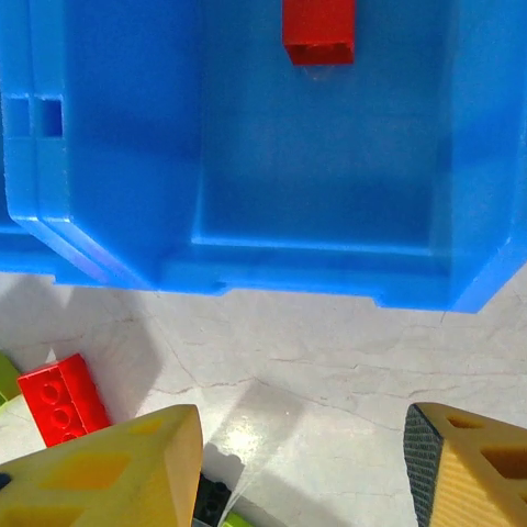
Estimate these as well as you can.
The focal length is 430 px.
Operator: If the gripper has to get closer to the blue bin located at (183, 161), which way should it move vertically in the image, down or up?
1. up 2. down
Robot: 1.
Operator: As the image shows it, is the blue bin located at (183, 161) left or right of the red lego located at (64, 401)?
1. right 2. left
Robot: 1.
Operator: To bring the blue bin located at (183, 161) over to the red lego located at (64, 401), does the robot need to move it down or up in the image?
1. up 2. down
Robot: 2.
Operator: Does the gripper undershoot the blue bin located at (183, 161) with its fingertips when it advances 300 millimetres in its pointing direction?
1. No 2. Yes
Robot: 1.
